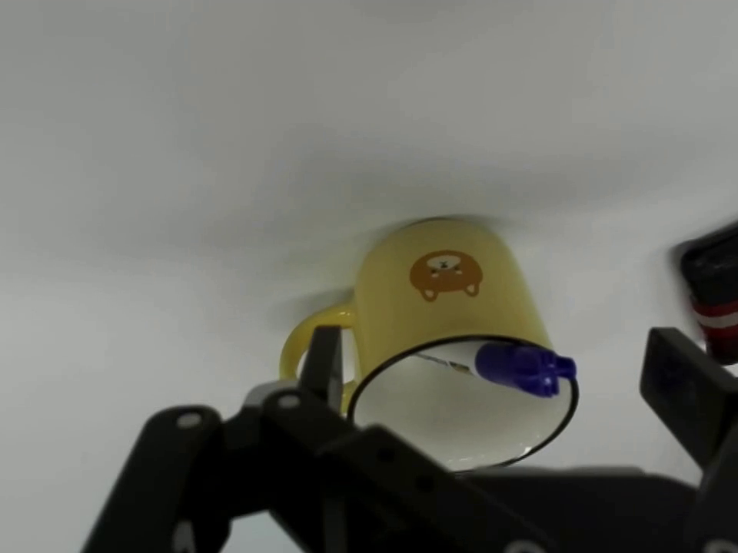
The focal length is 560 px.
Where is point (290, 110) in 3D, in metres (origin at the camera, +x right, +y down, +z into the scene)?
(-0.032, -0.068, 0.233)

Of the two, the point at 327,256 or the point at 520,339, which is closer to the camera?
the point at 520,339

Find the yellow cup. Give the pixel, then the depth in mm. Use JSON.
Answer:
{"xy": [445, 307], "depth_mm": 218}

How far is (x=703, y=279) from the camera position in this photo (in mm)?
280

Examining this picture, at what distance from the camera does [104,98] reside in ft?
0.746

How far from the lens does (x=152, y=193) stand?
0.256 meters

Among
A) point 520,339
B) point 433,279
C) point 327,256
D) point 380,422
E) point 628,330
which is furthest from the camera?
point 628,330

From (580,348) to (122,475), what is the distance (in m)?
0.296

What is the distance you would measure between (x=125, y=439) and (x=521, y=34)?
1.114ft

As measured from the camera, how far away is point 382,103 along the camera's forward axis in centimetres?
23.2

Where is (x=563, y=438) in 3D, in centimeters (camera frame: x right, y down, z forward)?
(14.1, 11.7, 40.3)

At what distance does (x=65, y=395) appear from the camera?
1.138 ft

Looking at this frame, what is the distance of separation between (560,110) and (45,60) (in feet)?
0.668

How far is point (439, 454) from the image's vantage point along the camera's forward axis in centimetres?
26.1

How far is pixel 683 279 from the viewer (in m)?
0.304

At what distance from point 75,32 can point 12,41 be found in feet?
0.077

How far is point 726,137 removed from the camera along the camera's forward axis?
248 mm

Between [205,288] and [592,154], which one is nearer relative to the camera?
[592,154]

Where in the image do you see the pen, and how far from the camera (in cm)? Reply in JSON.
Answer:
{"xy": [520, 369], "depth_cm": 19.1}
